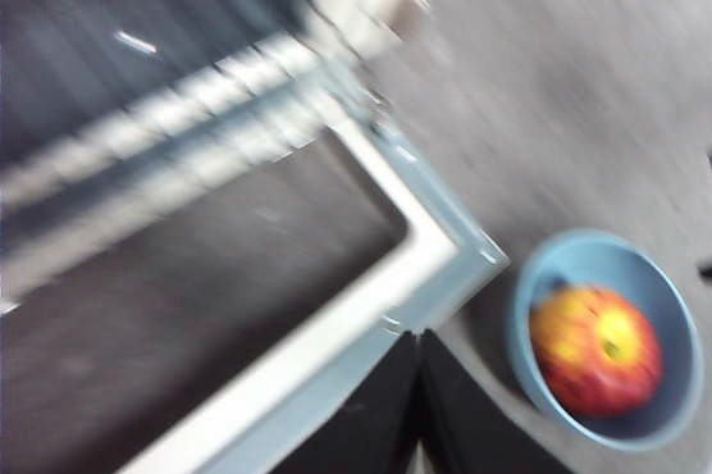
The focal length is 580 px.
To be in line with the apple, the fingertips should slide 96 mm right.
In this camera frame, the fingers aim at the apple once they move down.
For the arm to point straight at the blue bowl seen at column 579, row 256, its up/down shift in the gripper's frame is 90 mm down.
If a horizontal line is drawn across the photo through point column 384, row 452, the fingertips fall above it.
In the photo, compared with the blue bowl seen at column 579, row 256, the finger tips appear lower.
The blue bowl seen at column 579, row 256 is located 269 mm from the end effector's fingertips.
